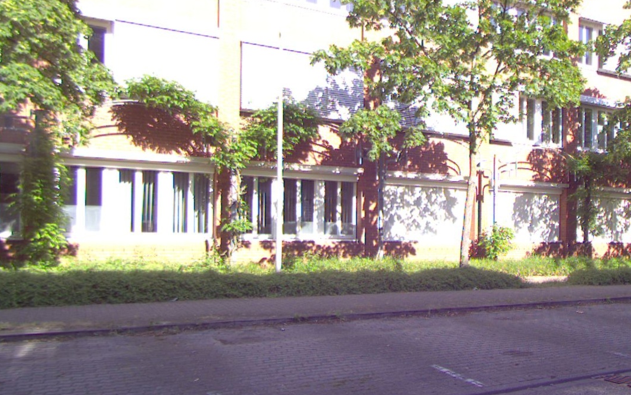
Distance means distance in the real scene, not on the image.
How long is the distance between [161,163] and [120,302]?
7.00 m

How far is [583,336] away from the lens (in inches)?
314

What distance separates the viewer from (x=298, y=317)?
30.9 feet

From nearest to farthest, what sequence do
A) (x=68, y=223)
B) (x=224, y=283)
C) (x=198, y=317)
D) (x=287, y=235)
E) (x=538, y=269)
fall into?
(x=198, y=317) < (x=224, y=283) < (x=68, y=223) < (x=287, y=235) < (x=538, y=269)

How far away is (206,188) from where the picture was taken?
1741 centimetres

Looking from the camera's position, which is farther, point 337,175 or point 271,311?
point 337,175

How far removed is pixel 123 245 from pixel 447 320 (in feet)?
33.0

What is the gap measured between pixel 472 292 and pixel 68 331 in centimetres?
783

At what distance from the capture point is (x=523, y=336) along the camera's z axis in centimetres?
795

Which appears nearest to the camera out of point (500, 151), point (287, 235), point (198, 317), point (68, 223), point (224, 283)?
point (198, 317)

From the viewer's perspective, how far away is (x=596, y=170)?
2184 centimetres

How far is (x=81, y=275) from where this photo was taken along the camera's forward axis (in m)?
11.2

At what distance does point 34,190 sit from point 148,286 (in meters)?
4.94

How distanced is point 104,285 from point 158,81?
20.5ft

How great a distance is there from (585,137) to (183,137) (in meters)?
16.6

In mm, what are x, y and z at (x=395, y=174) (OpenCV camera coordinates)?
(2755, -747, 19700)

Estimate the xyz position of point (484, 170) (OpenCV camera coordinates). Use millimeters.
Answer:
(6237, -975, 20971)

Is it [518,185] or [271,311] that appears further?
[518,185]

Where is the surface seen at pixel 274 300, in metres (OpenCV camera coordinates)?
(-0.75, 1.84, 11.01)

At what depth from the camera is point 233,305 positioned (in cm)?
1032

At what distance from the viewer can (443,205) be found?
20.6m

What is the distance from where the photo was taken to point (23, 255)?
49.9ft

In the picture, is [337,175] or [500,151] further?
[500,151]
